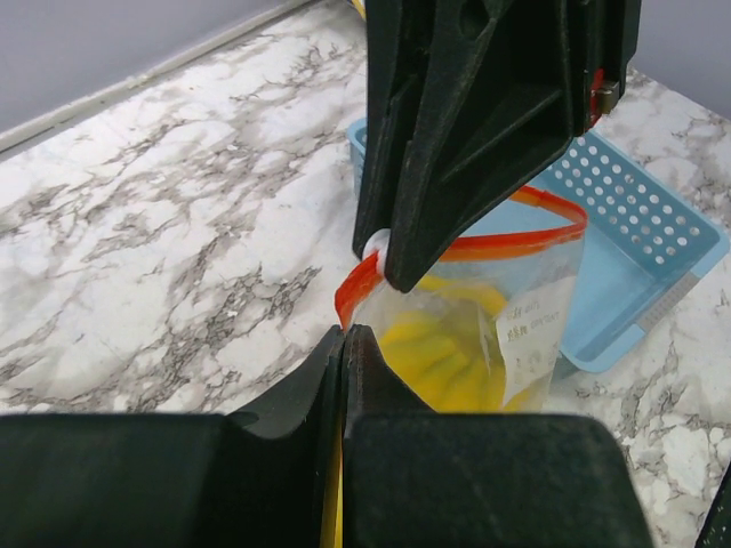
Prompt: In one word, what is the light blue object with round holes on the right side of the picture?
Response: Basket

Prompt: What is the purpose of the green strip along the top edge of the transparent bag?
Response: The strip is orange-red, not green; it appears to be the bag's closure.

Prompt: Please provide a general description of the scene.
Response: Two black robotic grippers are working at a transparent bag with a coloured top edge and yellow contents. A perforated plastic container stands behind the bag on a white and grey marble-patterned surface. Plain grey vertical surfaces border the area at the back.

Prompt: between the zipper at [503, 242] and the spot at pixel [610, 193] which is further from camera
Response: The spot at pixel [610, 193].

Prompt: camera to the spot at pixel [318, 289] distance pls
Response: About 0.419 metres from the camera.

